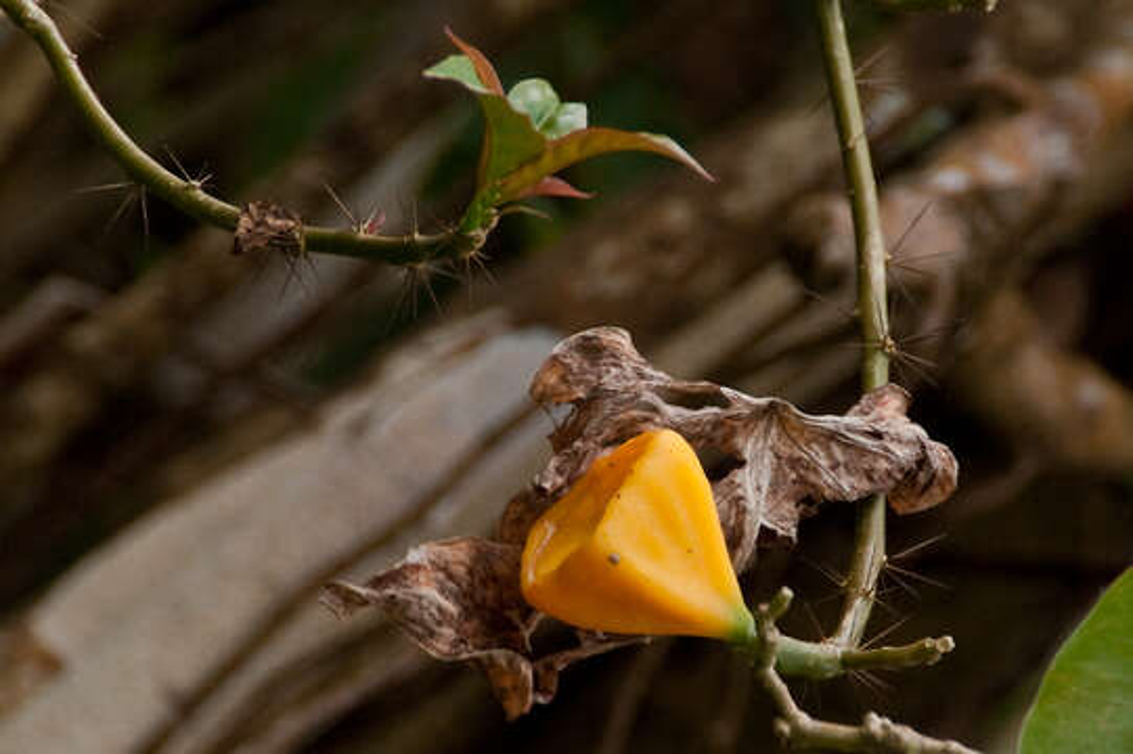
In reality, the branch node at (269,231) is 9 mm wide.
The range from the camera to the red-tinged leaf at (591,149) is 434 mm.
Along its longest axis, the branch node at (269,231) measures 12 mm.
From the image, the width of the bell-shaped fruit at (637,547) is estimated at 40 mm.
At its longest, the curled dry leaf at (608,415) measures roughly 120 mm.
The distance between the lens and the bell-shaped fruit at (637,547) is 424 mm.
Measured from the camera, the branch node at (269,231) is 424 mm away.
